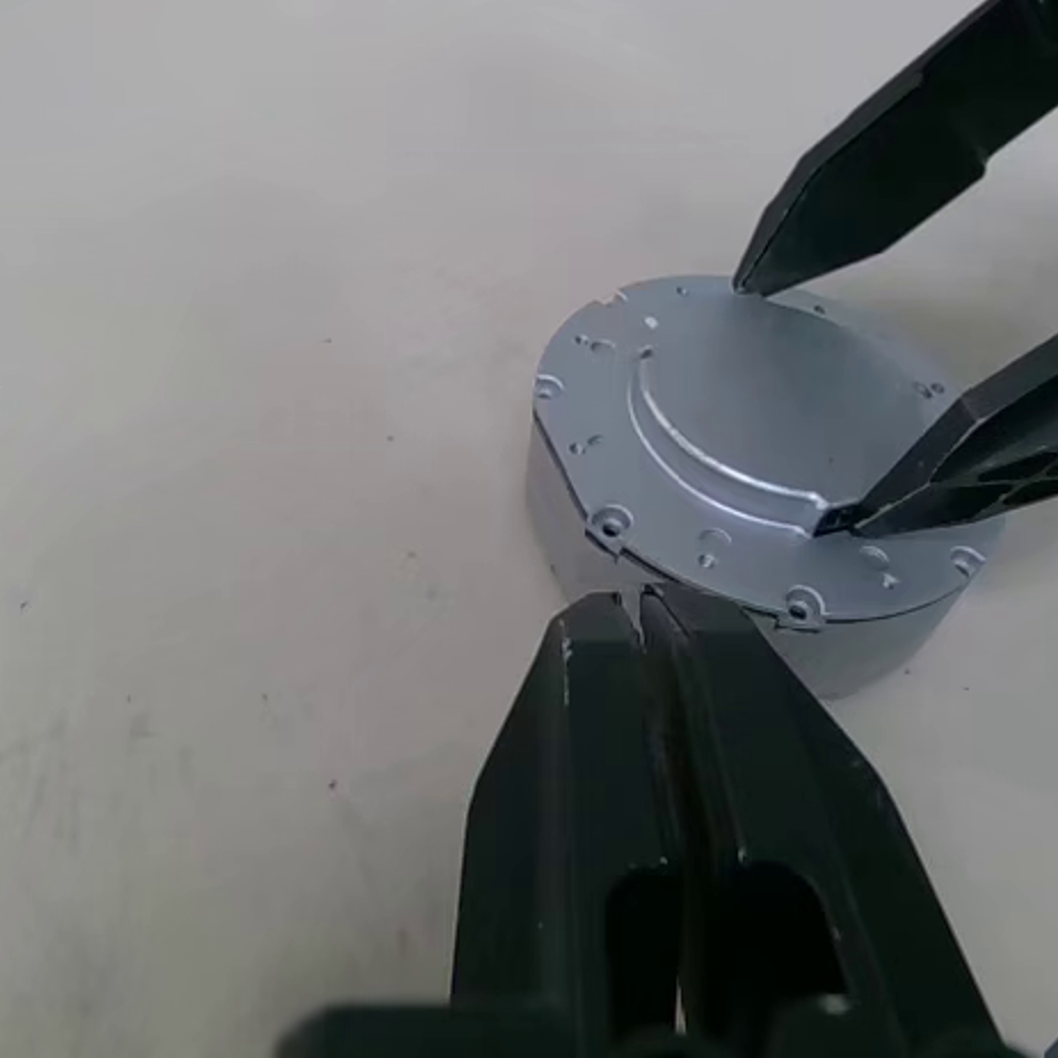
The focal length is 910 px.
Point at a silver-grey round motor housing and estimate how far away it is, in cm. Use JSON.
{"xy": [707, 417], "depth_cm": 16.0}
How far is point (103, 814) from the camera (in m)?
0.128
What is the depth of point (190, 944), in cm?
11.9
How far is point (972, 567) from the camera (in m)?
0.148
